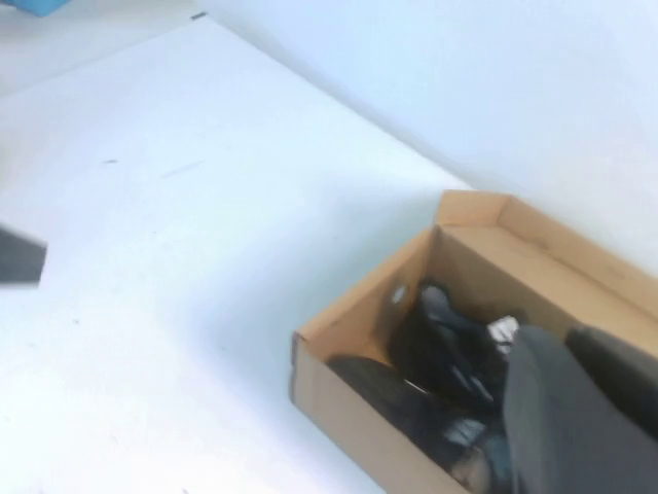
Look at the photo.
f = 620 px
Prompt: How far back from pixel x=278, y=465 is pixel x=448, y=122 along the optical axis?
Response: 26.6cm

Prompt: Of the two, pixel x=409, y=59 and the box located at x=339, y=381, which is closest to the camera?
Response: the box located at x=339, y=381

Prompt: Tell which is farther away: pixel x=362, y=204 or pixel x=474, y=385.
Response: pixel x=362, y=204

Prompt: Find the depth of pixel x=417, y=169.
Response: 92.2cm

Prompt: How far from pixel x=278, y=465 is the box located at x=339, y=381?
Response: 13.5cm

